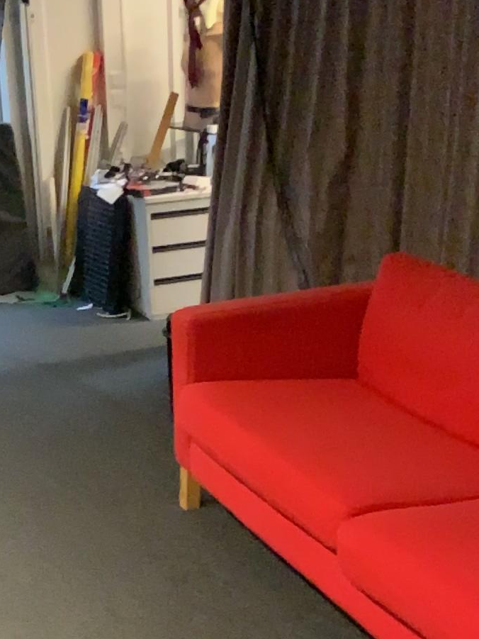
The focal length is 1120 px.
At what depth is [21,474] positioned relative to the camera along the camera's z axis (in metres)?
3.74

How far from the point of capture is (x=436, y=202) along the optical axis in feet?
12.7

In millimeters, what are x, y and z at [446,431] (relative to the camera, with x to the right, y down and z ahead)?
(566, 306, 3071)

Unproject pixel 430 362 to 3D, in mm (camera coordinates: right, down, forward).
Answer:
(535, 121, 3164)

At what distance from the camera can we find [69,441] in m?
4.01

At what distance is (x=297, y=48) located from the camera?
170 inches

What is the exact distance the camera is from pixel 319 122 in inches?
168

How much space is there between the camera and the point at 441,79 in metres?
3.77

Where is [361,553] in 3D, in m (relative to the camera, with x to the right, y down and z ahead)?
(0.27, 0.51, 2.40)

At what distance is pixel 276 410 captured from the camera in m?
3.13

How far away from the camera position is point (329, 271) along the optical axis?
4.37 metres

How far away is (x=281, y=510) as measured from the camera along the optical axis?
111 inches
